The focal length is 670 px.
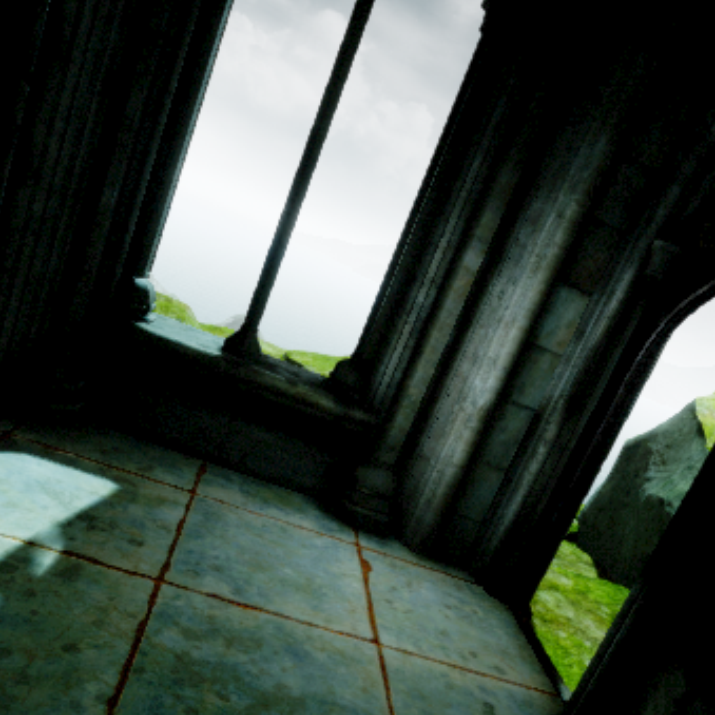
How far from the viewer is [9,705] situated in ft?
6.68

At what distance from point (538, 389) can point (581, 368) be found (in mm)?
322

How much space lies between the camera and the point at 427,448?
4.57 m

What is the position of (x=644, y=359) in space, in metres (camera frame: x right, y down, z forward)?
(1.68, 0.03, 3.92)

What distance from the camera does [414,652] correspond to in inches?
127

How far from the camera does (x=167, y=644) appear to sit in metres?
2.61

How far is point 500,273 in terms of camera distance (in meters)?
4.40

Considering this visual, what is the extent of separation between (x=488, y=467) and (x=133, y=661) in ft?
8.84

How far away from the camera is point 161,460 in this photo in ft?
14.4

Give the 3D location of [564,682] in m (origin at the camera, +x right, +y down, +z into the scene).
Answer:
(1.14, 1.78, 3.45)

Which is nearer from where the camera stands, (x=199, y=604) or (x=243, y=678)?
(x=243, y=678)

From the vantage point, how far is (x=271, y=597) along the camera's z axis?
3241mm

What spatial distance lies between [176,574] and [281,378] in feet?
5.97

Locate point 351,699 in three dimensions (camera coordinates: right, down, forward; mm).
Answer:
(-27, 1450, 2683)

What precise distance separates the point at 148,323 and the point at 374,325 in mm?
1541

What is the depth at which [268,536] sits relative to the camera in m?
3.90

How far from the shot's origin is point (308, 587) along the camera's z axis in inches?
137

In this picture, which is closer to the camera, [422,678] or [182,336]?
[422,678]

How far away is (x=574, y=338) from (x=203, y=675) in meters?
3.00

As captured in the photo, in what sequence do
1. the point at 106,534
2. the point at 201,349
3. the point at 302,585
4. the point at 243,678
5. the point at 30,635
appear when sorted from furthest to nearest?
the point at 201,349, the point at 302,585, the point at 106,534, the point at 243,678, the point at 30,635

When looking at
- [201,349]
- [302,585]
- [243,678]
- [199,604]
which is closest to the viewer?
[243,678]

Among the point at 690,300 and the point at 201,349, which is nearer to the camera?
the point at 690,300

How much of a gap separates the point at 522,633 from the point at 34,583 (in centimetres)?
273
